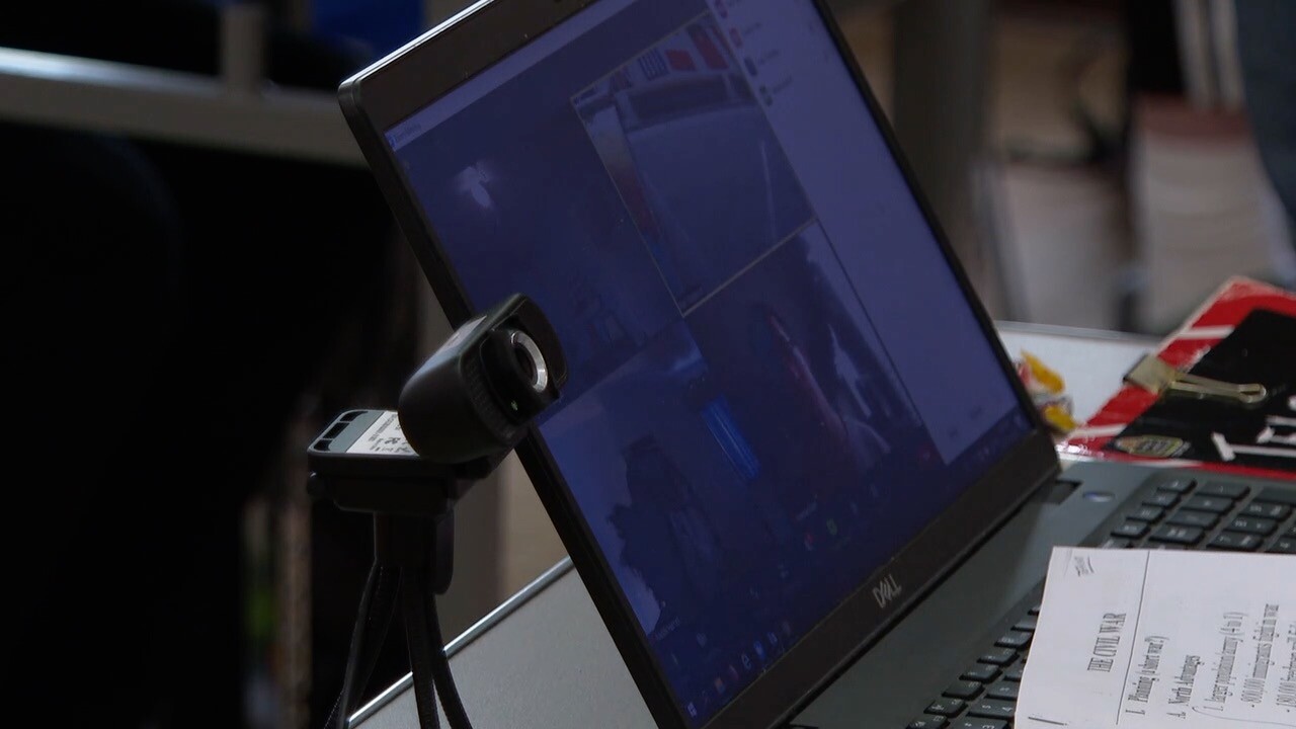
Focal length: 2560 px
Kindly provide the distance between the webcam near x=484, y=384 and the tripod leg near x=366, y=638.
Roughly 12 centimetres.
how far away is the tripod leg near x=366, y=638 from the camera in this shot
Roughly 95 centimetres.
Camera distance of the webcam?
Roughly 89 centimetres.
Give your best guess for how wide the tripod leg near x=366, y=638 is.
Roughly 1 centimetre.
